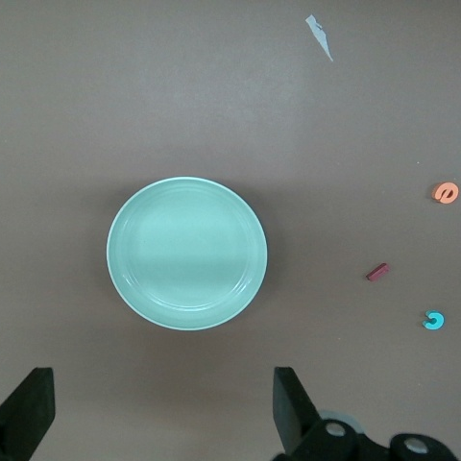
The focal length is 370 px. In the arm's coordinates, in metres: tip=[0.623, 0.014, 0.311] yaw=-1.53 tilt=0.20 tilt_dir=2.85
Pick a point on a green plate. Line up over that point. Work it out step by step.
Green plate: pixel (187, 254)
Where the gripper would land: (196, 214)
Gap right in the picture ≈ -0.012 m
Gap up in the picture ≈ -0.052 m
Picture right, in the arm's axes = (cos(yaw), sin(yaw)) = (cos(-1.53), sin(-1.53)) = (0.041, -0.999)
Picture up, in the arm's axes = (-sin(yaw), cos(yaw)) = (0.999, 0.041)
Move = gap right × picture right + gap up × picture up = -0.012 × (0.041, -0.999) + (-0.052) × (0.999, 0.041) = (-0.052, 0.010) m
Target = tip + move = (0.623, 0.014) + (-0.052, 0.010) = (0.571, 0.024) m
Length of the move = √((-0.052)² + 0.010²) = 0.053 m
Lined up before the move (within 0.02 m)? 0.053 ≥ 0.02, so no
